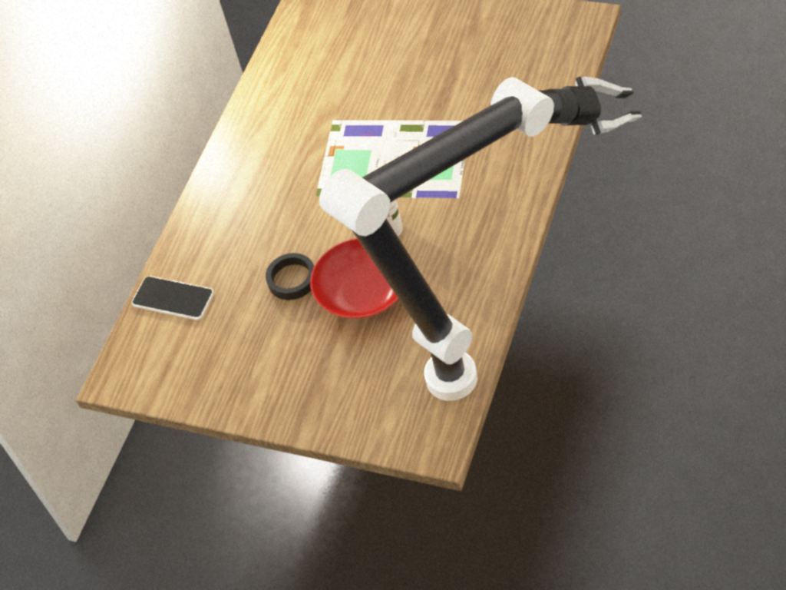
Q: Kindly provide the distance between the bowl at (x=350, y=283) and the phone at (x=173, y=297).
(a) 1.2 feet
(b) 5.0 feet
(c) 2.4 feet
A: a
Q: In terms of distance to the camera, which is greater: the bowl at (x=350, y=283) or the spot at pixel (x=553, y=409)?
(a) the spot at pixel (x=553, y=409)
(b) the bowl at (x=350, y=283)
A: a
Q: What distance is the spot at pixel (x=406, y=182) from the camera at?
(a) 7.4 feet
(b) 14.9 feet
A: a
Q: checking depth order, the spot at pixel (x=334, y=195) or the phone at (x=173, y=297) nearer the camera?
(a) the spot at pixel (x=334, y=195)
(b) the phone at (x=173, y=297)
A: a
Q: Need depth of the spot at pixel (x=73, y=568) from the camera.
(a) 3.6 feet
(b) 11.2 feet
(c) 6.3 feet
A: b
